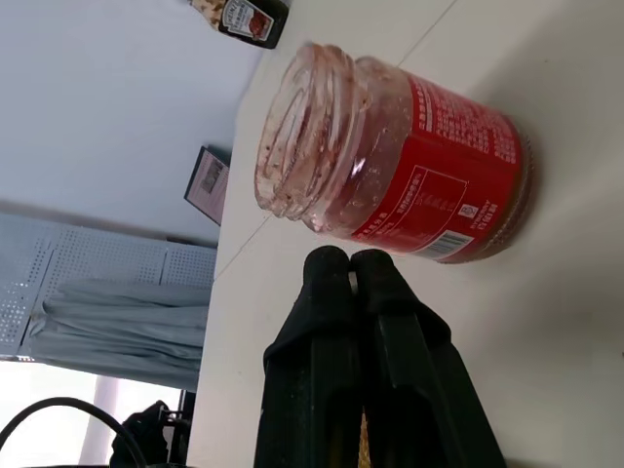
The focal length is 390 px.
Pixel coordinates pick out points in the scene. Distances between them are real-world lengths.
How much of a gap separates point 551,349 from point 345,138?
0.09 metres

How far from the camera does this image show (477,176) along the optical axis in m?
0.11

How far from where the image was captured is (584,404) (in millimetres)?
101

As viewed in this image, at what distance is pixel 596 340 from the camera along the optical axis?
101mm

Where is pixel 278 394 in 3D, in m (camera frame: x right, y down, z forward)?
(-0.005, 0.025, 0.062)

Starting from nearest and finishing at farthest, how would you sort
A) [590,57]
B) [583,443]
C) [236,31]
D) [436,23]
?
[583,443] → [590,57] → [436,23] → [236,31]

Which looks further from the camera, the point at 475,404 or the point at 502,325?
the point at 502,325

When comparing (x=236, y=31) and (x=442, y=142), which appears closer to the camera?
(x=442, y=142)

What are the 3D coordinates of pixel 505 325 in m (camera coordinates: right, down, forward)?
(0.066, 0.030, 0.128)

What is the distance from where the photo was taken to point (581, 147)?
0.12m

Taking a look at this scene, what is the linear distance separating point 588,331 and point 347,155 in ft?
0.26

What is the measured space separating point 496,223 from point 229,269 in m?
0.46

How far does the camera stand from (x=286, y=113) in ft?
0.42

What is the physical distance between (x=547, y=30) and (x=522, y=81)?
18 mm

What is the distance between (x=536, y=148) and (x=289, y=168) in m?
0.09

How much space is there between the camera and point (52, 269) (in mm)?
1325

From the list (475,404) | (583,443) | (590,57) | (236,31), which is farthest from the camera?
(236,31)

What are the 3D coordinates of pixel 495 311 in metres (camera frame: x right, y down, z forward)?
(0.065, 0.026, 0.133)

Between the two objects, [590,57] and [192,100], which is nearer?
[590,57]

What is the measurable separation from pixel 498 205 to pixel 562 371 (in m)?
0.05

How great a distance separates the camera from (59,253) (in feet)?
4.44

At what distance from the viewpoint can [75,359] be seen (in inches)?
49.46

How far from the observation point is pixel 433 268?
165 millimetres
